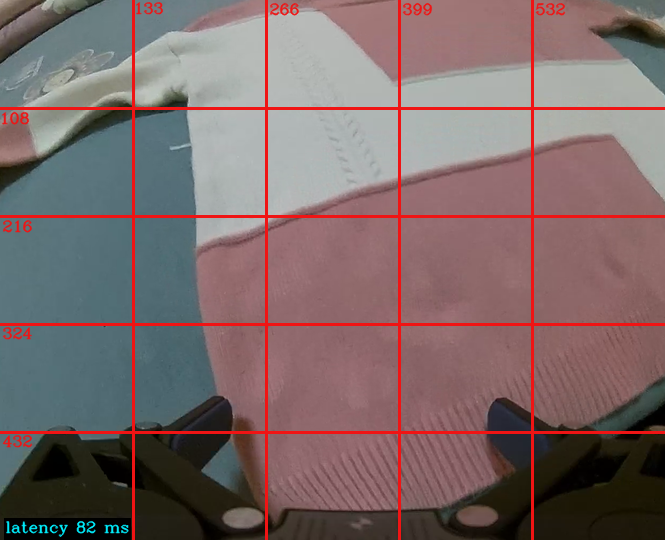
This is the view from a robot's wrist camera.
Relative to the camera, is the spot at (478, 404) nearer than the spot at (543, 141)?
Yep.
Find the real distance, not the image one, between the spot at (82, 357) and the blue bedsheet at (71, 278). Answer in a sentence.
The distance from the spot at (82, 357) to the blue bedsheet at (71, 278) is 2.3 inches.
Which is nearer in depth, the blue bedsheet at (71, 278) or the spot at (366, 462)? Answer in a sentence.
In this photo, of the blue bedsheet at (71, 278) and the spot at (366, 462), the one closer to the camera is the spot at (366, 462).
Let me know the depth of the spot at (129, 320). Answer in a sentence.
Along the camera's viewing axis, the spot at (129, 320) is 7.8 inches out.
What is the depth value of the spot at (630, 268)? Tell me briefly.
The spot at (630, 268) sits 7.2 inches from the camera.
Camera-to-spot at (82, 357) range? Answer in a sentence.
By my estimate, the spot at (82, 357) is 7.5 inches from the camera.
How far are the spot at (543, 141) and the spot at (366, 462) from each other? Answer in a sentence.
The actual distance between the spot at (543, 141) and the spot at (366, 462) is close to 9.2 inches.
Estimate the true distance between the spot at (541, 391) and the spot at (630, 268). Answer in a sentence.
The estimated distance from the spot at (630, 268) to the spot at (541, 391) is 4.0 inches.
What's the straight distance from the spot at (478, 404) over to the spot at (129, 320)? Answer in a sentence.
The straight-line distance between the spot at (478, 404) and the spot at (129, 320) is 7.2 inches.
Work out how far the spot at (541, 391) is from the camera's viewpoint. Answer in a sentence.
Seen from the camera, the spot at (541, 391) lies at a depth of 6.2 inches.
